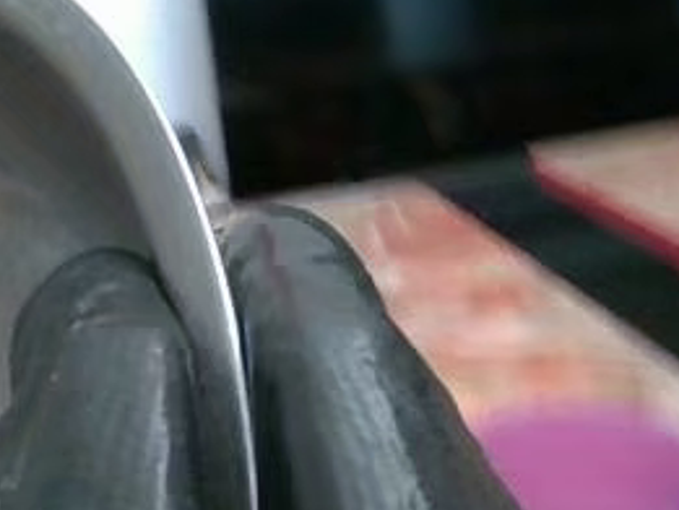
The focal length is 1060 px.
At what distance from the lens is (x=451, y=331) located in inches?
24.64

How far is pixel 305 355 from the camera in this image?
70mm

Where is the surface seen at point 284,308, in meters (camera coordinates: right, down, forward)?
(-0.004, 0.004, 0.076)

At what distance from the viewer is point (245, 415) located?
0.069 m

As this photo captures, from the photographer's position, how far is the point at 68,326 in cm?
7.5

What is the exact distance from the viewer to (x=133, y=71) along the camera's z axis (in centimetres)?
9.4

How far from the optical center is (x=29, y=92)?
0.388 ft

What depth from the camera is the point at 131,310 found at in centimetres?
7.5

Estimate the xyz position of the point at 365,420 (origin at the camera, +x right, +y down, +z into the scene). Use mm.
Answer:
(1, 10, 65)

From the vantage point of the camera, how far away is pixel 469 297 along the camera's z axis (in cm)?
68.9

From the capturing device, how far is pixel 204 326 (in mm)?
74
